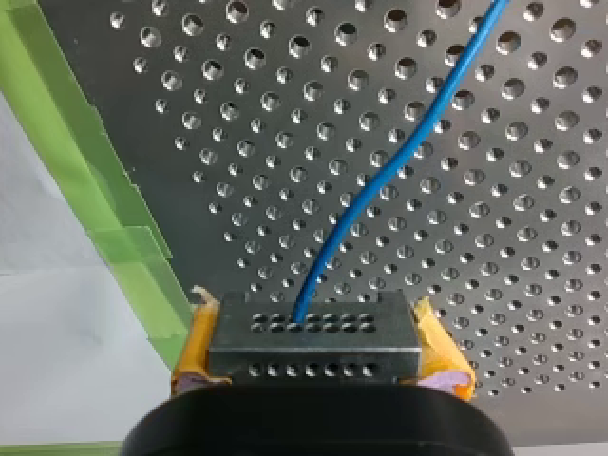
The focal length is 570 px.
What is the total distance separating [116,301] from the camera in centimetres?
36.2

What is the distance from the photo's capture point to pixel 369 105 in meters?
0.253

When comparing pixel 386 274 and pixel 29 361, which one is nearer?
pixel 386 274

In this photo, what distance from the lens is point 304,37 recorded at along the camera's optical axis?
0.237 meters

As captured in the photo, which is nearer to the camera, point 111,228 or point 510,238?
point 510,238

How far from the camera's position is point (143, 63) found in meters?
0.256

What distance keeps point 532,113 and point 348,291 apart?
141 mm

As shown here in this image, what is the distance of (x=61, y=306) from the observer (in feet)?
1.235

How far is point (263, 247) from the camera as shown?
0.316 m

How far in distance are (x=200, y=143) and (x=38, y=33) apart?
8.2cm

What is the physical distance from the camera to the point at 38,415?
0.478m

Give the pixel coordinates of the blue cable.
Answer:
(377,190)

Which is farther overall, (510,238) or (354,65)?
(510,238)

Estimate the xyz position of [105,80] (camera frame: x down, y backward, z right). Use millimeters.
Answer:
(-67, -262, -90)

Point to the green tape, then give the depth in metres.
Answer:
(76, 151), 0.289 metres

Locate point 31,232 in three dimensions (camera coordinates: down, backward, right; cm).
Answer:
(0.3, -33.6, -16.0)

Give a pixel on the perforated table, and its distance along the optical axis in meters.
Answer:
(563, 236), 0.286 meters

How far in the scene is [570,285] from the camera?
1.016ft

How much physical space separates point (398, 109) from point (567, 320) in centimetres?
16.5

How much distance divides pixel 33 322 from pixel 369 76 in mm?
291
